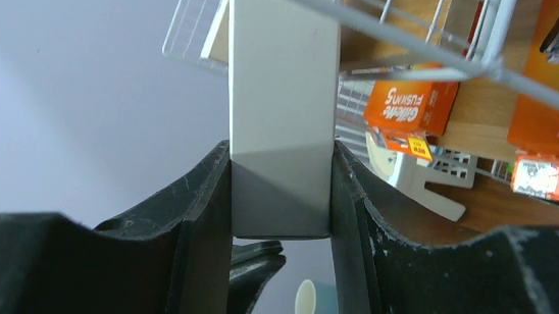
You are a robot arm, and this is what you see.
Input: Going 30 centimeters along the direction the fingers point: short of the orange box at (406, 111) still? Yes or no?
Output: no
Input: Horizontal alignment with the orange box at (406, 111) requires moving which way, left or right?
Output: right
